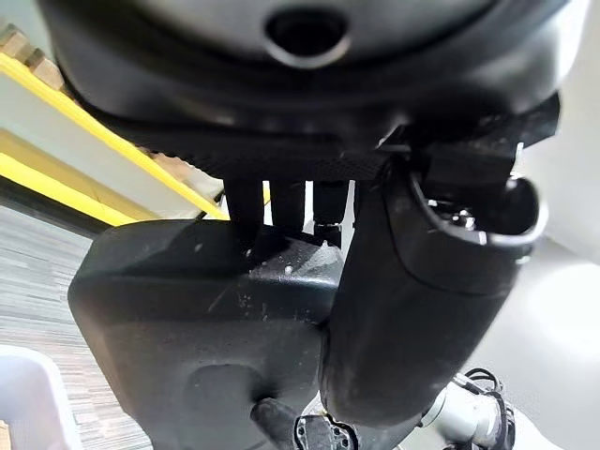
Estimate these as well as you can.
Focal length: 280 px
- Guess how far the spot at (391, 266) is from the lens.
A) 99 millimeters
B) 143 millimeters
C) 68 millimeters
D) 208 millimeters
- C) 68 millimeters
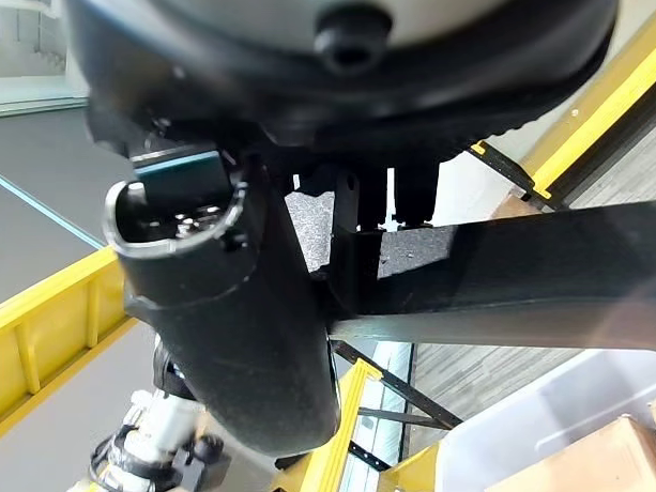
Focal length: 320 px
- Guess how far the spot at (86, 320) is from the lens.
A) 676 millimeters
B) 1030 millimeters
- A) 676 millimeters
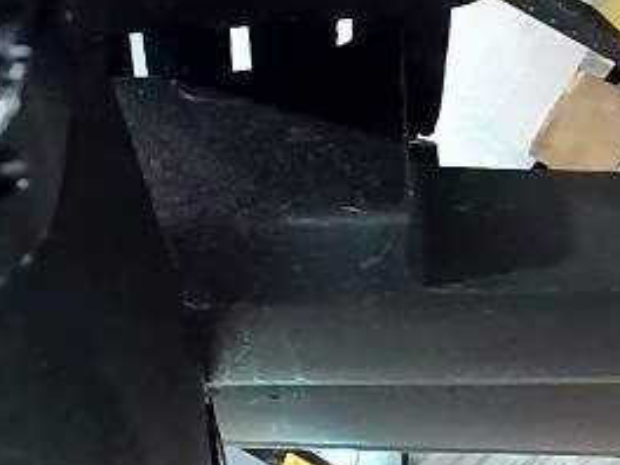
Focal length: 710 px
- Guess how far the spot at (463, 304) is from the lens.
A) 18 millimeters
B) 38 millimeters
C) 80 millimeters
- C) 80 millimeters
